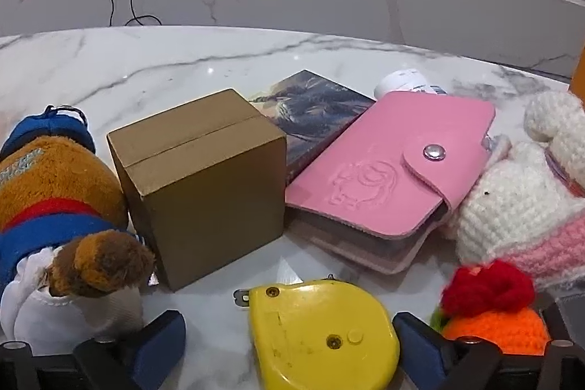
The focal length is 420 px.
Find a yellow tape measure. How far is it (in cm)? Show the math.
Pixel: (321, 353)
Endpoints: (256, 366), (393, 327)
Size in pixels = √((393 - 256)² + (366 - 327)²) = 142 px
True size ≈ 4.7 cm
Depth = focal length · true size / size in pixels = 420 · 4.7 / 142 = 13.9 cm
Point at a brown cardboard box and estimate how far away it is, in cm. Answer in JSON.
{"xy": [199, 187], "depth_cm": 14.5}
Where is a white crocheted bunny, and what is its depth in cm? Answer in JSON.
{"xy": [560, 180], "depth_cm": 15.4}
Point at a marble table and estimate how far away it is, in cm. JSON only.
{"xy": [155, 68], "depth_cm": 30.9}
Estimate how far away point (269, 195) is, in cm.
17.2
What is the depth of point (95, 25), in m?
1.15
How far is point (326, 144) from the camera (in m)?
0.21
